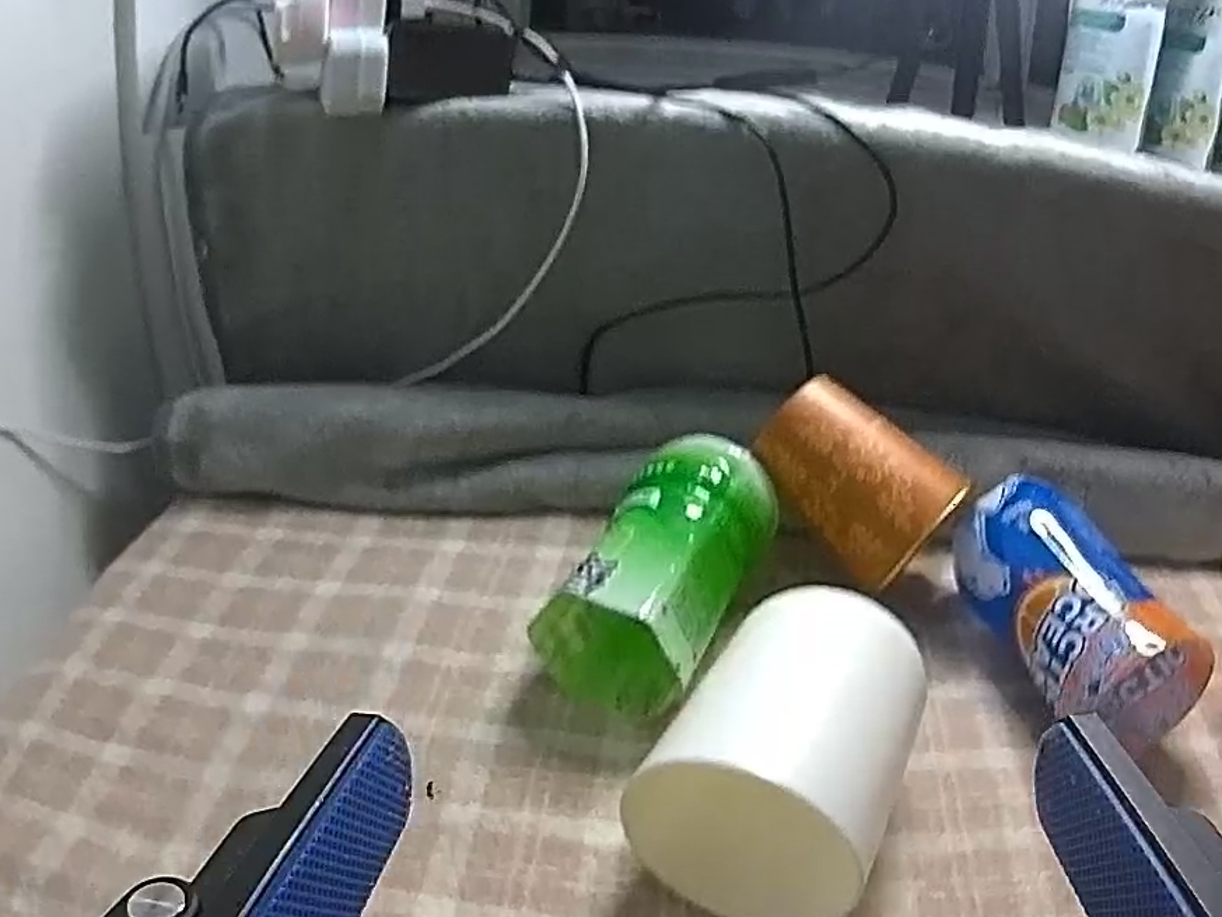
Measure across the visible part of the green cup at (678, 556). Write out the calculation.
Actual size ≈ 12.8 cm
Edge pixels: (574, 703), (751, 455)
Size in the image = √((751 − 574)² + (703 − 455)²) = 305 px
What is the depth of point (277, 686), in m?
0.308
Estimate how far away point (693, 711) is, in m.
0.244
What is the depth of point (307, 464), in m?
0.408
